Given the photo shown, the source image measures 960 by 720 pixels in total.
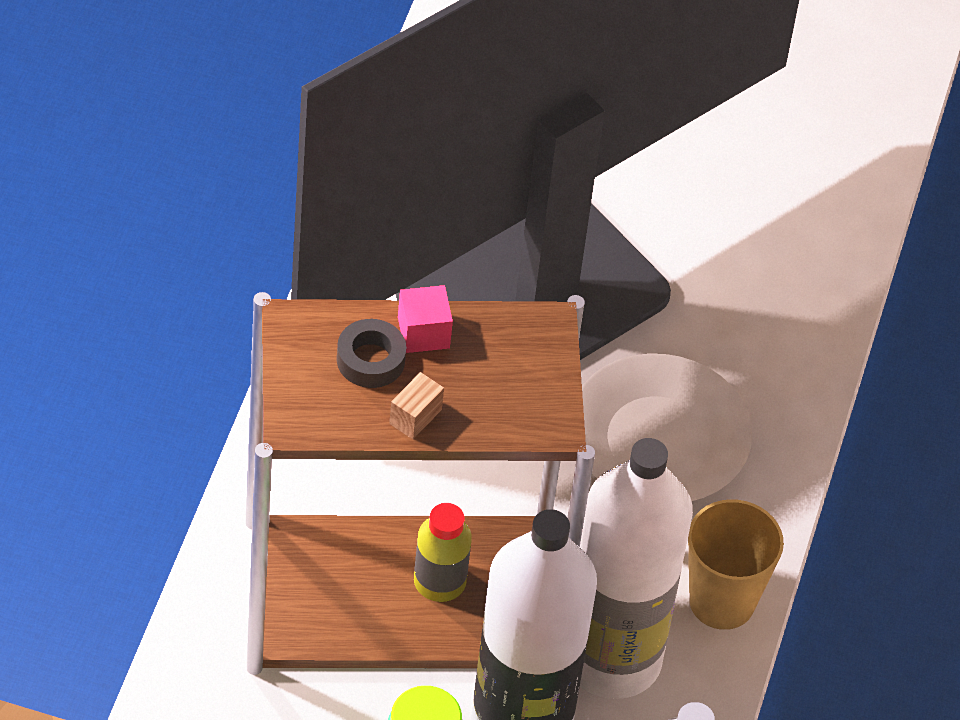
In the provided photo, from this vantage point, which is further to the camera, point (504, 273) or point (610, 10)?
point (504, 273)

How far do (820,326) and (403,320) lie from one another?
60.6 centimetres

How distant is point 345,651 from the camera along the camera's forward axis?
3381 mm

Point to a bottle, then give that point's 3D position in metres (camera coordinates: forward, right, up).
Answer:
[633,569], at (3.221, 0.127, -0.173)

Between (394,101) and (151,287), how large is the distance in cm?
130.3

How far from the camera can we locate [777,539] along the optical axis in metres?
3.384

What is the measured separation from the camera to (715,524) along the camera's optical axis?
341.3 cm

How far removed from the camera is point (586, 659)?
335.3cm

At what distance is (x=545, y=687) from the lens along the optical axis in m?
3.233

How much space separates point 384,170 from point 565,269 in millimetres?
336

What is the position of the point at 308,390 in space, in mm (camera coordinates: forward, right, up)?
(3151, -139, -25)

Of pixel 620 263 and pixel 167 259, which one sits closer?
pixel 620 263

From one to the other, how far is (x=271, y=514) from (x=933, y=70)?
843mm

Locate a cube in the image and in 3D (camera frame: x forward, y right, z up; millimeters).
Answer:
(425, 318), at (3156, -44, 34)

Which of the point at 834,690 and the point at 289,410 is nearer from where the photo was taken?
the point at 289,410

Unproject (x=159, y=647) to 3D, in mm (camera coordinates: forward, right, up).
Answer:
(3386, -278, -249)

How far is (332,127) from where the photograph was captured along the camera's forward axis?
318.7cm

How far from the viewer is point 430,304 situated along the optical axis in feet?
10.383

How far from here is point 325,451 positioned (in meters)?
3.119
